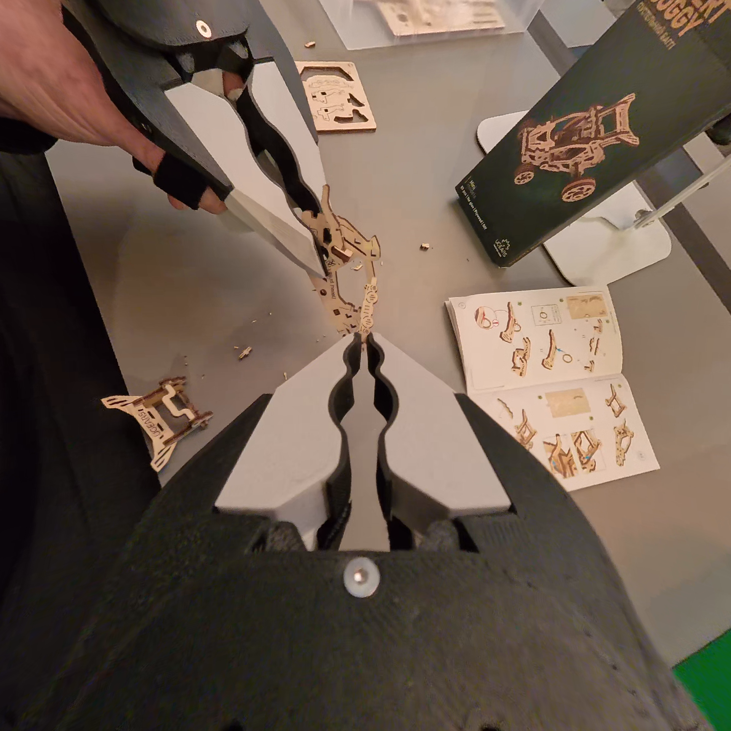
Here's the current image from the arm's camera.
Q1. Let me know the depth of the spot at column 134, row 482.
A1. approximately 8.0 inches

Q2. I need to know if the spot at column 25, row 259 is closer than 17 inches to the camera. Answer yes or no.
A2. yes

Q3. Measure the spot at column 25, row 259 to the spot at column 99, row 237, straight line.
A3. approximately 1.9 inches

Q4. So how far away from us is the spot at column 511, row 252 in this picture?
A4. approximately 10.8 inches

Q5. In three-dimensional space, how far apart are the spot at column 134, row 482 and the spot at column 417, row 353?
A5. approximately 8.8 inches

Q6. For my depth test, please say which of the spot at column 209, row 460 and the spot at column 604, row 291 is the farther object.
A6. the spot at column 604, row 291

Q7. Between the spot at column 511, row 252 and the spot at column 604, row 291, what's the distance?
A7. approximately 4.1 inches

